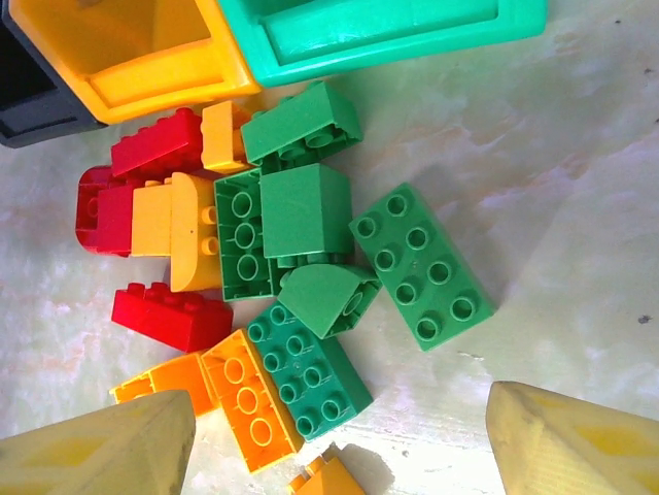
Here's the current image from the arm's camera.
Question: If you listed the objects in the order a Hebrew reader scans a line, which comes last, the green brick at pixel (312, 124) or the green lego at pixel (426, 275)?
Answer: The green brick.

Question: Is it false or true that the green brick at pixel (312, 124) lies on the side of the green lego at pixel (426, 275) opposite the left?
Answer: False.

